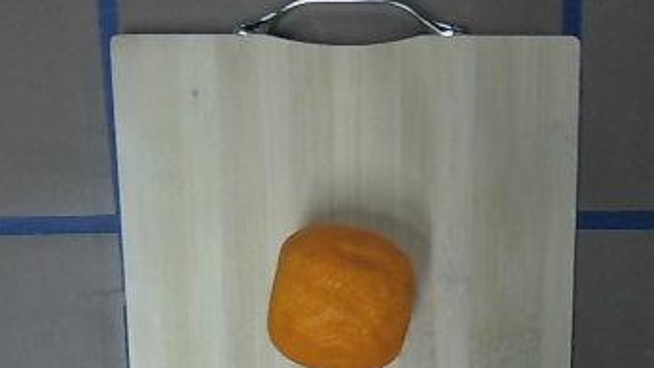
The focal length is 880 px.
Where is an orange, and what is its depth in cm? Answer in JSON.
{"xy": [342, 281], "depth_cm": 39.7}
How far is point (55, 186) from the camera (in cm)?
45.9
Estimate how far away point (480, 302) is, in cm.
45.5
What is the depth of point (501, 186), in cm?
44.2
